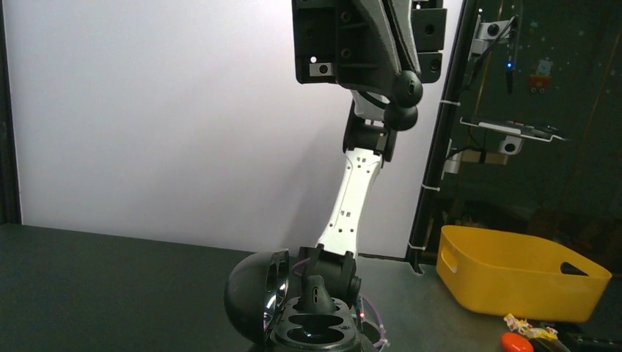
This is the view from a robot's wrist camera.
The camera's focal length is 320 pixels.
Q: Report the depth value at the point at (182, 138). I need it in centimetres. Format: JSON
A: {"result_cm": 76.1}
Q: I need to know if the point at (474, 312) is closer than 100 centimetres to the camera. Format: JSON
A: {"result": true}
Q: please estimate depth for the point at (185, 246)
I need it in centimetres. Format: JSON
A: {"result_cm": 75.8}
Q: How far is the point at (403, 317) from where the picture was taken in centimetres? Format: JSON
A: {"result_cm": 60.7}
